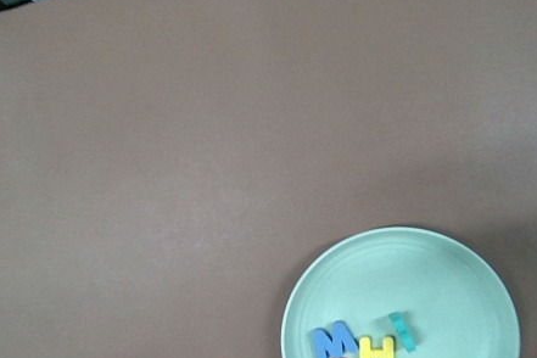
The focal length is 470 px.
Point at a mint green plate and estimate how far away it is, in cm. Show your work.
Position in the image: (419, 274)
Edge pixels: (281, 339), (519, 339)
Span in pixels = 519 − 281 = 238 px
Actual span ≈ 20.0 cm
Depth = focal length × actual span / span in pixels = 470 × 20.0 / 238 = 39.5 cm
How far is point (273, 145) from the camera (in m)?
0.43
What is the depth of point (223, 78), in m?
0.43
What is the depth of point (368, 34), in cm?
41.3
